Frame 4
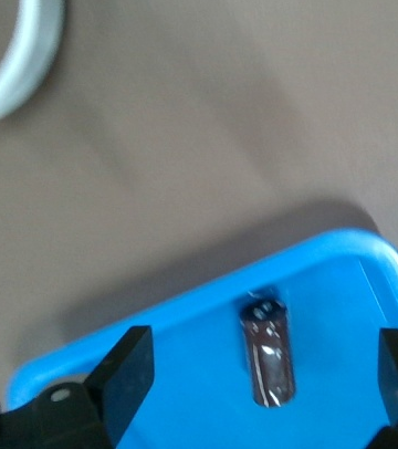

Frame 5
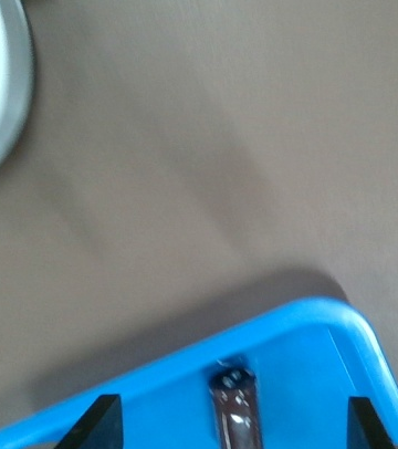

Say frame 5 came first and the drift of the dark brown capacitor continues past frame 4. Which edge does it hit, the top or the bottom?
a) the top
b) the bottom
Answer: a
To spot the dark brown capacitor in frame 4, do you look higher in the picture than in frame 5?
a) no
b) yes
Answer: b
